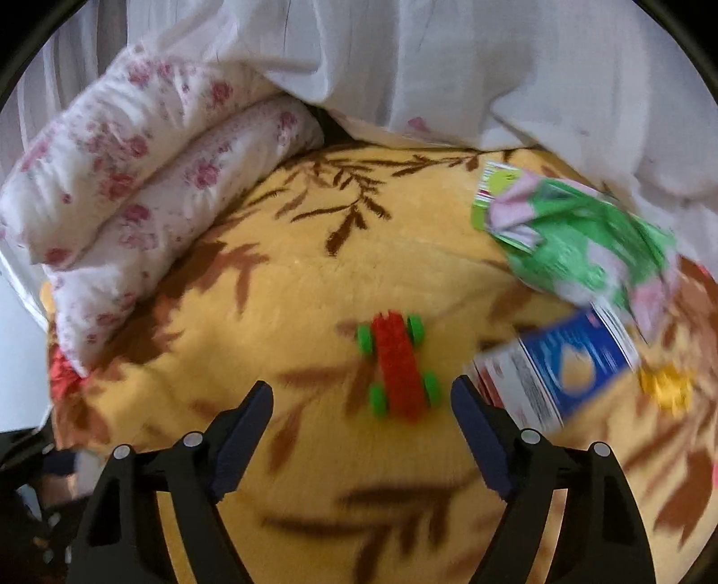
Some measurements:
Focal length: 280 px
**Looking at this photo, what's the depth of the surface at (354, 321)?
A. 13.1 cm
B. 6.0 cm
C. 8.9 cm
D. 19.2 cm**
D

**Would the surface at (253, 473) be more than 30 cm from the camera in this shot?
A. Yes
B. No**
B

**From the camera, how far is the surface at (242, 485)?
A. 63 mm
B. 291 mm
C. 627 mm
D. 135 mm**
D

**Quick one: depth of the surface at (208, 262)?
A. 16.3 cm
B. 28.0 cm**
B

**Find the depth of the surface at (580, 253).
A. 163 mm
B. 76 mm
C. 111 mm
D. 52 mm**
A

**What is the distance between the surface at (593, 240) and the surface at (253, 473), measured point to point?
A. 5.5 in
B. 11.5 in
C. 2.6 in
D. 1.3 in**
B

